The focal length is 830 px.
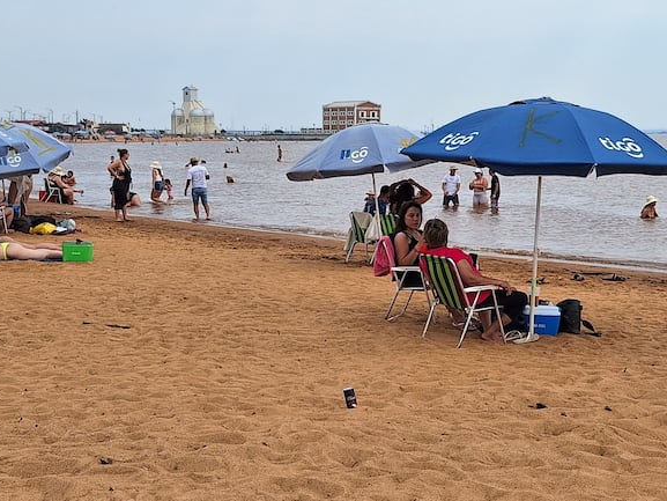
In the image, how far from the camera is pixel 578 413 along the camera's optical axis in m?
4.73

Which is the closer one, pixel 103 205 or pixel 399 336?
pixel 399 336

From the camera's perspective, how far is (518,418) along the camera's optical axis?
463 cm

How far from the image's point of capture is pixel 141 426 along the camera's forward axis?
172 inches

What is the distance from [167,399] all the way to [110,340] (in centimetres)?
163

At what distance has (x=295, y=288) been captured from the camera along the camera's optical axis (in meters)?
8.94

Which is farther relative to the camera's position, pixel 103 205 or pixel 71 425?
pixel 103 205

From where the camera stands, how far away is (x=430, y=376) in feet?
18.0

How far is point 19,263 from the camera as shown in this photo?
9.91m

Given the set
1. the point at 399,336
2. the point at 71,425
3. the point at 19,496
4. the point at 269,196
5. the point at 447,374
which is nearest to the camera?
the point at 19,496

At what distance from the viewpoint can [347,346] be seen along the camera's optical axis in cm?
632

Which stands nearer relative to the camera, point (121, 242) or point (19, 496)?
point (19, 496)

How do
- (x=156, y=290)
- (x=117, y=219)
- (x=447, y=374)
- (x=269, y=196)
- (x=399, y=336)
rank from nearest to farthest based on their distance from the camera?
(x=447, y=374), (x=399, y=336), (x=156, y=290), (x=117, y=219), (x=269, y=196)

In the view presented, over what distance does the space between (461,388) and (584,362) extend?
1.21 m

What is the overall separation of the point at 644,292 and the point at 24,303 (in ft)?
22.1

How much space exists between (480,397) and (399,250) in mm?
2339

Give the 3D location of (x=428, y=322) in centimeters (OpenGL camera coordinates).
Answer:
(74, -56, -652)

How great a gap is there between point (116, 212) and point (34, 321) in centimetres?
1114

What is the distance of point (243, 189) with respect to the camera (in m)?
33.7

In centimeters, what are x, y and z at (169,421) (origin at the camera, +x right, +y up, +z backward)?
(-88, -92, -444)

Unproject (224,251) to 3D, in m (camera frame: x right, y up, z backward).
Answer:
(-1.63, -0.02, -12.46)

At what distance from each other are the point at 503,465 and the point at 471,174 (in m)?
52.1

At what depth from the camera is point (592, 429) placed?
4452mm
